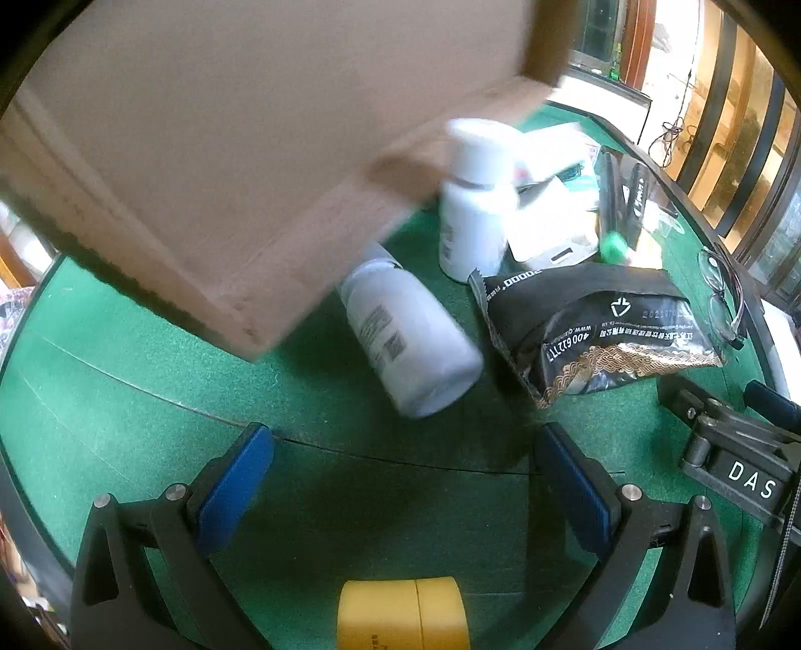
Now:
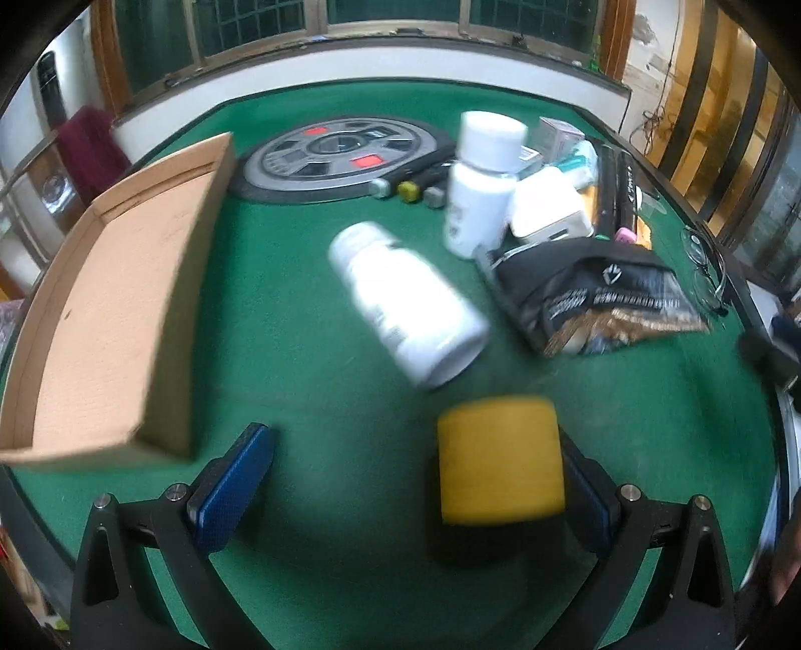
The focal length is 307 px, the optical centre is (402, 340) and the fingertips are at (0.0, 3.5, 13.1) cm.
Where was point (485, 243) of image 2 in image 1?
[481, 268]
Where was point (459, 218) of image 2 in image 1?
[450, 239]
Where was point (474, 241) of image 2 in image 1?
[469, 264]
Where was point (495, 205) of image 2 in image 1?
[488, 225]
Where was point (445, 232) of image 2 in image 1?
[440, 251]
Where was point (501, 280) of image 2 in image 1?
[497, 315]
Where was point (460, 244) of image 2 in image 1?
[454, 266]
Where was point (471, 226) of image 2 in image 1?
[464, 248]
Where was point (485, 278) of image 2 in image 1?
[480, 307]
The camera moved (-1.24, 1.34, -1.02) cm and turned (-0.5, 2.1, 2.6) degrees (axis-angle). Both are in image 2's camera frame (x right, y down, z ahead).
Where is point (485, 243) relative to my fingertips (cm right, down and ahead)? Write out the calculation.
In image 1: (481, 268)
Lens distortion: too large to triangulate
Estimated depth ~ 15.8 cm
Right of the camera ~ 4.5 cm
Down from the camera ~ -5.3 cm
Offset = (right, down, depth) - fingertips = (4.5, -5.3, 15.8) - (0.0, 3.5, 13.1) = (4.5, -8.8, 2.7) cm
Is that point where the fingertips would close? no
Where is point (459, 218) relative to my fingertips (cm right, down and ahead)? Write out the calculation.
In image 1: (450, 239)
Lens distortion: too large to triangulate
Estimated depth ~ 15.1 cm
Right of the camera ~ 3.0 cm
Down from the camera ~ -6.4 cm
Offset = (right, down, depth) - fingertips = (3.0, -6.4, 15.1) - (0.0, 3.5, 13.1) = (3.0, -9.9, 2.0) cm
Is that point where the fingertips would close? no
